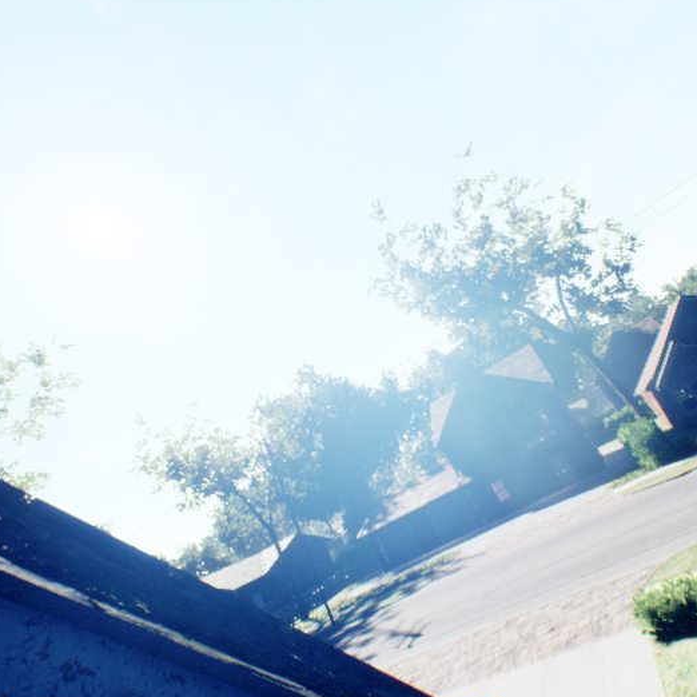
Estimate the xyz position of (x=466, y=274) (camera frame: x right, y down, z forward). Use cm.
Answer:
(837, -525, 2961)

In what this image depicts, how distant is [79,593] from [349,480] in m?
64.5

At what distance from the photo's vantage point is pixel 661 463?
72.9 feet

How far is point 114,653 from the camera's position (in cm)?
93

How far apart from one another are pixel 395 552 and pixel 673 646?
108 feet

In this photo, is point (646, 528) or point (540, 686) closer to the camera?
point (540, 686)

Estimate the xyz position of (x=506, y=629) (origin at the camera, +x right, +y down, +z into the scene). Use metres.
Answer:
(4.41, 7.74, 12.23)

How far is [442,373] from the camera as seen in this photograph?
250ft

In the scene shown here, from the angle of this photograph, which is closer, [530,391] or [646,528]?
[646,528]

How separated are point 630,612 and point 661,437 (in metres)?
18.0

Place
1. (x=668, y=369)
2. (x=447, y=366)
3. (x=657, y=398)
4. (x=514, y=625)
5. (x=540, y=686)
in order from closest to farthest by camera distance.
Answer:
1. (x=540, y=686)
2. (x=514, y=625)
3. (x=668, y=369)
4. (x=657, y=398)
5. (x=447, y=366)

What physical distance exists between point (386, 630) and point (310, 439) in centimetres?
4454

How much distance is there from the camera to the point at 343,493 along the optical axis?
6853 centimetres

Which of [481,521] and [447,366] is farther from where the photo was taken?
[447,366]

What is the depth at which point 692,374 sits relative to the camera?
28401mm

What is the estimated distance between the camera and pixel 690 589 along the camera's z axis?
8.24 metres

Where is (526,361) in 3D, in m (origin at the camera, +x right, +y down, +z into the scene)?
(15.85, 1.07, 37.63)

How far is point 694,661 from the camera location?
23.5ft

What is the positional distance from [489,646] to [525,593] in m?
3.40

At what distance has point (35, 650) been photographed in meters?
0.83

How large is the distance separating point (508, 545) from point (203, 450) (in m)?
25.2

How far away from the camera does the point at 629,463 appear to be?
1095 inches

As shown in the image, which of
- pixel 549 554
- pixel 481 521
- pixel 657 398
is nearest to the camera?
pixel 549 554
